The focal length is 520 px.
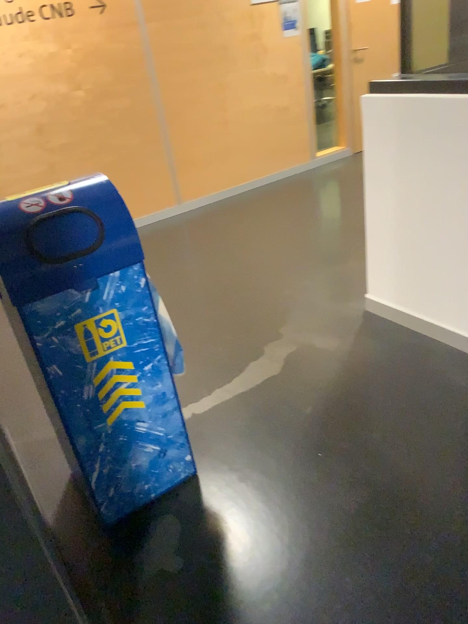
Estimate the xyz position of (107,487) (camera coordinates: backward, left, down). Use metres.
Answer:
(-1.71, 0.41, 0.60)

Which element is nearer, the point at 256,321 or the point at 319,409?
the point at 319,409

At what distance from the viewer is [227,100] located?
15.9ft

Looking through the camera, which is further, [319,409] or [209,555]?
[319,409]

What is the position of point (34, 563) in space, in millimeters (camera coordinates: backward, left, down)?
(-993, 381, 494)

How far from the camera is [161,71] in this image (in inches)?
171

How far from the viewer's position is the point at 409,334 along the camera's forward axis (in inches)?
97.1

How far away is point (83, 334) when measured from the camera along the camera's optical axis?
4.88ft

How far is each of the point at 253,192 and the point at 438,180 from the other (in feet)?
9.99

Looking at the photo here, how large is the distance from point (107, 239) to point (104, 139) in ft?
10.3

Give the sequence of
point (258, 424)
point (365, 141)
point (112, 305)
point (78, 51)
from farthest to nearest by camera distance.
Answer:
point (78, 51), point (365, 141), point (258, 424), point (112, 305)

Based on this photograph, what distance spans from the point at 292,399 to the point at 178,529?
0.73 meters

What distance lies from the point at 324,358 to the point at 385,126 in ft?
3.43

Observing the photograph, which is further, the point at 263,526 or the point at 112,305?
the point at 263,526

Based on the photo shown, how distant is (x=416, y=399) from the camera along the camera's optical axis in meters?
2.05

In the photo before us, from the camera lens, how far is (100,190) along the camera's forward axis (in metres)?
1.46

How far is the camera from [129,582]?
153 centimetres

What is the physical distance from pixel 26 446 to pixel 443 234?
1889mm

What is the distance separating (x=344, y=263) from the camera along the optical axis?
330 cm

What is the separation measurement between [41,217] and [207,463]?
107 cm

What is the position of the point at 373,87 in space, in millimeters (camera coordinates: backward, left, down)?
(-2176, -588, -912)

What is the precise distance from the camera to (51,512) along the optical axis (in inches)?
71.7

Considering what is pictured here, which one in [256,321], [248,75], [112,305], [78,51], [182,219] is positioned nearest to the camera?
[112,305]
